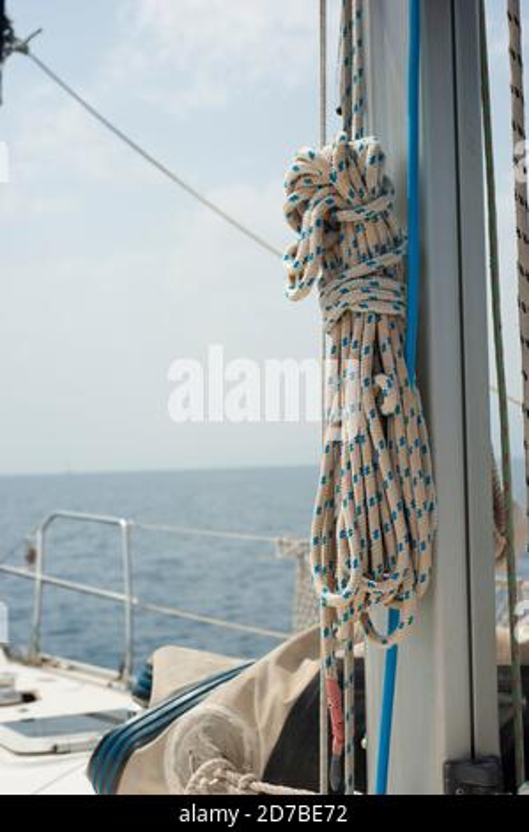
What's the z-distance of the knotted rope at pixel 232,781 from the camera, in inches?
91.2 inches
